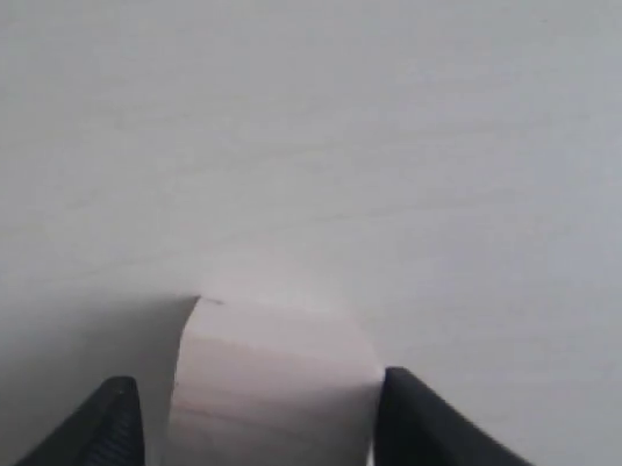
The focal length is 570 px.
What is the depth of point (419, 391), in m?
0.113
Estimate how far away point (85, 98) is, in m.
0.144
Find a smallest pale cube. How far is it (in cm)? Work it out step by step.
Position in the image: (274, 406)
Endpoints: (171, 404), (370, 441)
Size in pixels = √((370 − 171)² + (441 − 404)²) = 202 px
True size ≈ 4.0 cm
Depth = focal length × true size ÷ size in pixels = 570 × 4.0 ÷ 202 = 11.3 cm
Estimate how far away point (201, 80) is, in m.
0.142
